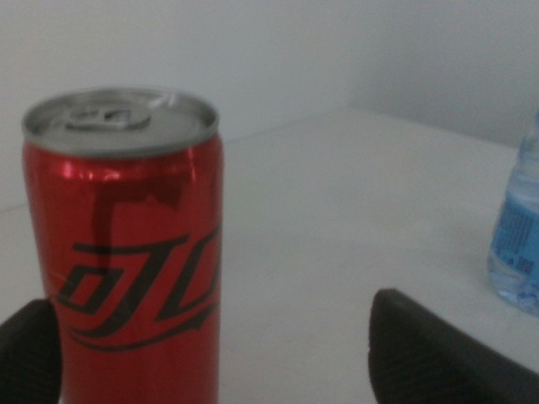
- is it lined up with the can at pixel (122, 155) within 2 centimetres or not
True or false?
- False.
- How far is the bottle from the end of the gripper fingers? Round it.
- 23 centimetres.
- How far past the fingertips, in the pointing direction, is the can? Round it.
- 5 centimetres.
